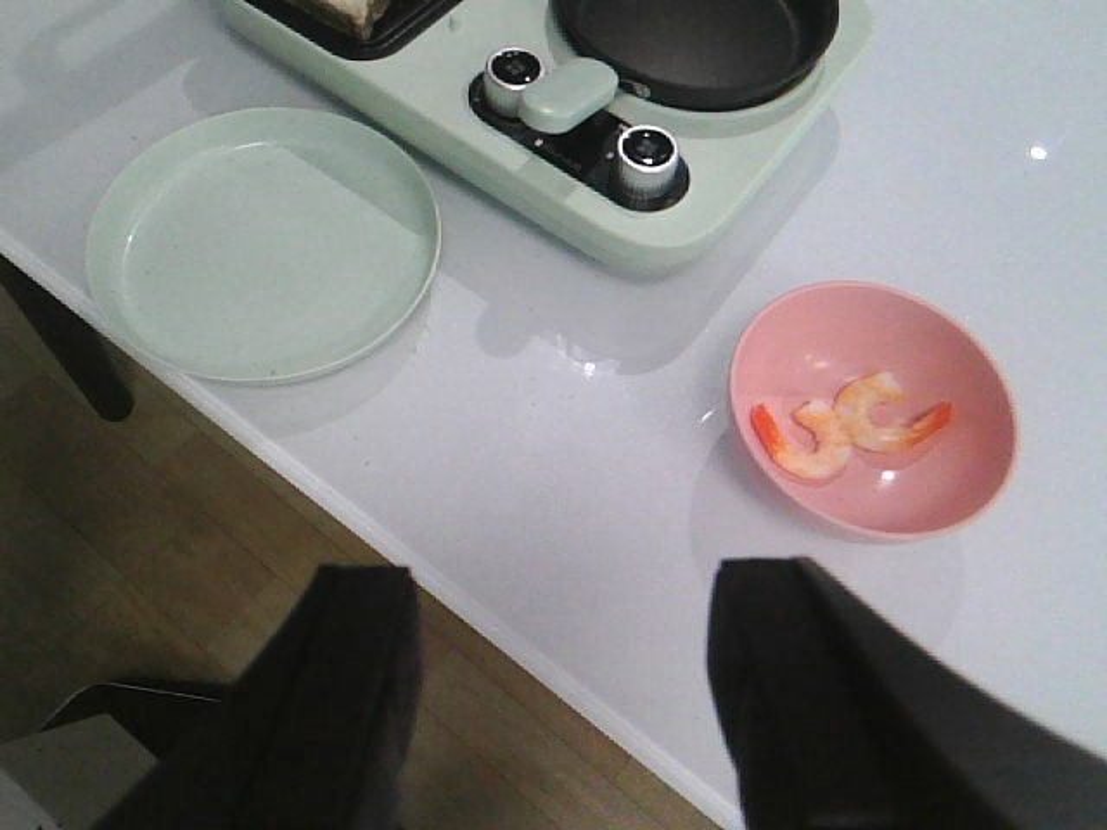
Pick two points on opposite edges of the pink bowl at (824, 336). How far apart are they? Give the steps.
Real size ≈ 13.1 cm
Edge pixels: (753, 320), (994, 501)
Size in the image = √((994 - 753)² + (501 - 320)²) = 301 px
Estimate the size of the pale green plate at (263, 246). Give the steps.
Real size ≈ 18.1 cm
Edge pixels: (89, 246), (438, 246)
Size in the image = 438 - 89 = 349 px
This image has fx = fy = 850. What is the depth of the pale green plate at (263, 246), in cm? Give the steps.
Distance = focal length × real size / size in the image = 850 × 18.1 / 349 = 44.1 cm
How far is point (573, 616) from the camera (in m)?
0.40
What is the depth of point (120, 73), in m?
0.54
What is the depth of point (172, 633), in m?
1.11
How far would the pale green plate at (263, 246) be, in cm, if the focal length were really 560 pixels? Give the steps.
Distance = focal length × real size / size in the image = 560 × 18.1 / 349 = 29.0 cm
